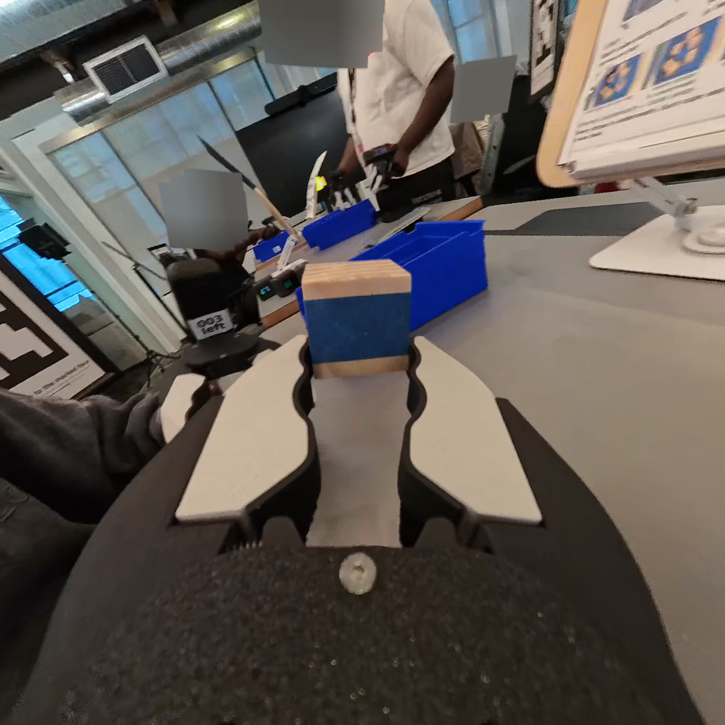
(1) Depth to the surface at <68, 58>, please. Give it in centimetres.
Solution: Looks like 305.7 cm.
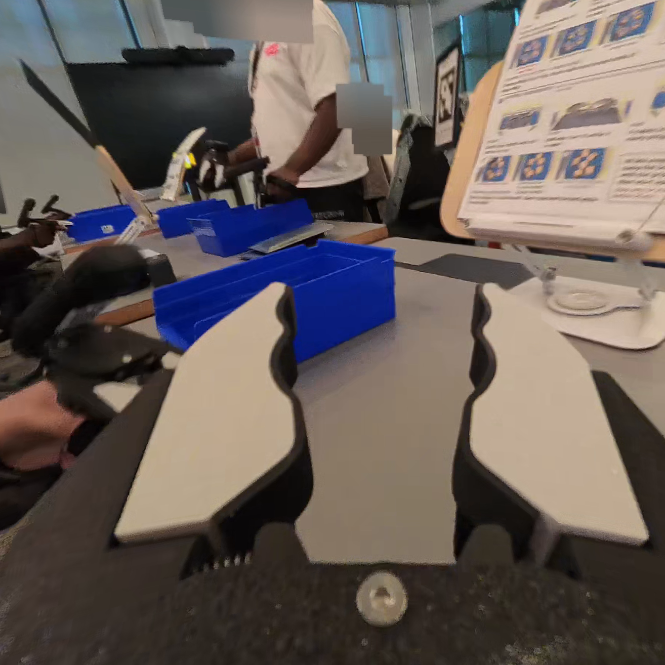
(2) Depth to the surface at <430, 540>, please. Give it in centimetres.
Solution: Looks like 26.3 cm.
